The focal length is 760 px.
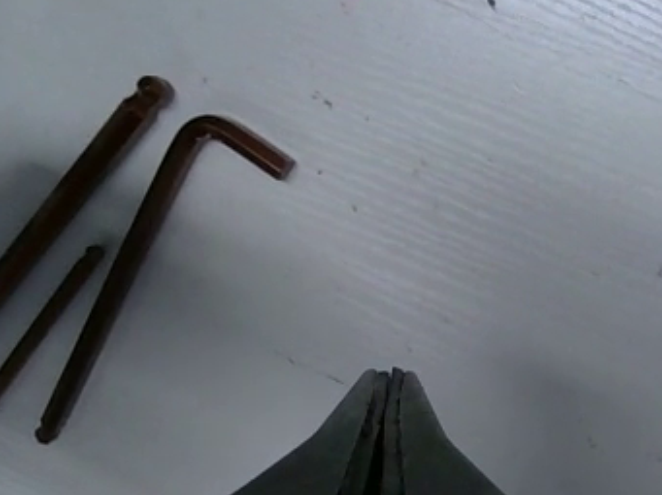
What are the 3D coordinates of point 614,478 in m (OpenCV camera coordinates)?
(0.097, 0.079, 0.247)

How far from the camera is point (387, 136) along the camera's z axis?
252 millimetres

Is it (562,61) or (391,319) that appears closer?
(562,61)

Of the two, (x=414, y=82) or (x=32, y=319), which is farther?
(x=32, y=319)

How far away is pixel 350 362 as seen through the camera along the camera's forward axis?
273 millimetres

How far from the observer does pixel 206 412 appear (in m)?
0.298

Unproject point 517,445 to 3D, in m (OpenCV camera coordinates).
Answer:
(0.065, 0.069, 0.257)

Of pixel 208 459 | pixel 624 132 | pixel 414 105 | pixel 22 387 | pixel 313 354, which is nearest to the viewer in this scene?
pixel 624 132

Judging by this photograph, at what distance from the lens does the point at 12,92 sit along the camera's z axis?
0.979 ft

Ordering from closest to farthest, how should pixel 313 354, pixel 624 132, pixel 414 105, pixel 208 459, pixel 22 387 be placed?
pixel 624 132
pixel 414 105
pixel 313 354
pixel 208 459
pixel 22 387

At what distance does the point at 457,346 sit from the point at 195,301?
0.100 metres

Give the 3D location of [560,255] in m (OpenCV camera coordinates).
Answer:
(0.074, 0.002, 0.239)

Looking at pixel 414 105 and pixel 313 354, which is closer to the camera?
pixel 414 105

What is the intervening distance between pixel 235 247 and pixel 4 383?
0.125m

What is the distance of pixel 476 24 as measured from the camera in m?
0.236

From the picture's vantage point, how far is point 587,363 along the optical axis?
243mm

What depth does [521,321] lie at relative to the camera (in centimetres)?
24.8

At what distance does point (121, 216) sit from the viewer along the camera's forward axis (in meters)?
0.293

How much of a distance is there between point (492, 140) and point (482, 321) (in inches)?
2.36

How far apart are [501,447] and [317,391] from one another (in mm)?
70

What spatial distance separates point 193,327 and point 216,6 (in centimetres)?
11.4

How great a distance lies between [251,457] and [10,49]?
0.571 ft

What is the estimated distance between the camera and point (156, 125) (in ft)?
0.921
